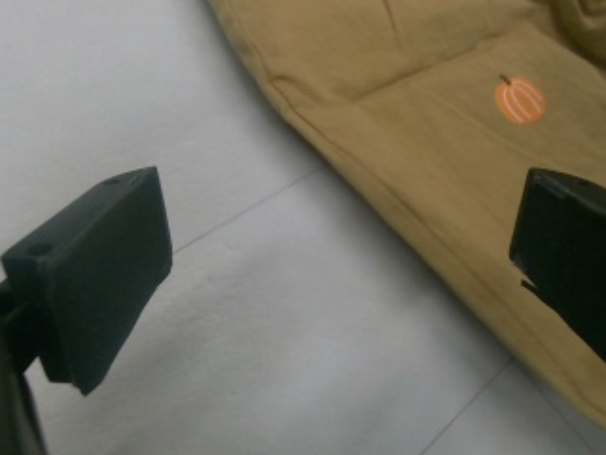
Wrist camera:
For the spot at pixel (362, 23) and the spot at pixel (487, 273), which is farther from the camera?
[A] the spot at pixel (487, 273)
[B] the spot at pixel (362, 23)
[B] the spot at pixel (362, 23)
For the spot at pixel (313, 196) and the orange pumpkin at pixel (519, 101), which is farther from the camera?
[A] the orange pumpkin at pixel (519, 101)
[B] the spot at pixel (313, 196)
[A] the orange pumpkin at pixel (519, 101)
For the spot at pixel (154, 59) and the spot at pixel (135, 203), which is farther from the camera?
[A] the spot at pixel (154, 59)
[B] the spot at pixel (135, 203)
[A] the spot at pixel (154, 59)
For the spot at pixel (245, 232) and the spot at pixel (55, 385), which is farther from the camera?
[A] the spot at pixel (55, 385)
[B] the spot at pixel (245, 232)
[B] the spot at pixel (245, 232)
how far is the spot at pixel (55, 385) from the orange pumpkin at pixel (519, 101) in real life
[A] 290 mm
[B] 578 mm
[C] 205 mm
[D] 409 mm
[C] 205 mm
